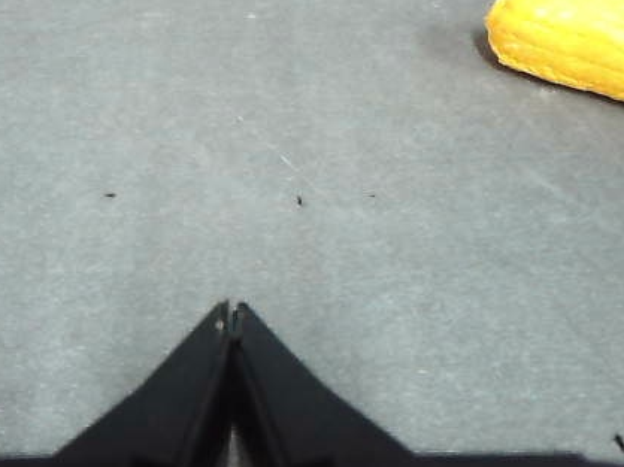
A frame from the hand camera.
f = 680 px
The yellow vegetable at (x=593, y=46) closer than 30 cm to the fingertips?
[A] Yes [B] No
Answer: [A]
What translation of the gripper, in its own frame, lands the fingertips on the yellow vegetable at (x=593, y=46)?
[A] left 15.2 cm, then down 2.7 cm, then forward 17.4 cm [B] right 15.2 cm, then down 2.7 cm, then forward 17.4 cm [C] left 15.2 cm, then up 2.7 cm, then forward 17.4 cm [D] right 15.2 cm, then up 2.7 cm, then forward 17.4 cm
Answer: [D]
